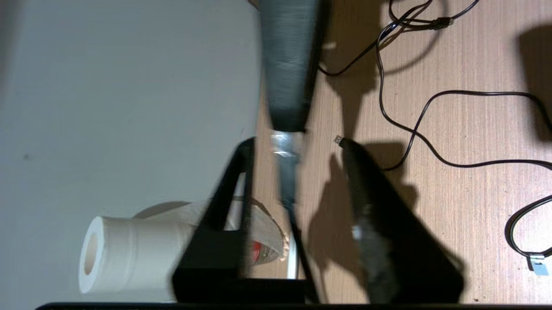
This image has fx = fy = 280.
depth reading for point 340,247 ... 17 in
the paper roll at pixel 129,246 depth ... 12 in
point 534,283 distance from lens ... 10 in
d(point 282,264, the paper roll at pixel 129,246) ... 10 in
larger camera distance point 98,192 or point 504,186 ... Point 98,192
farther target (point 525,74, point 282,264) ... Point 282,264
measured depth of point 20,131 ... 13 in
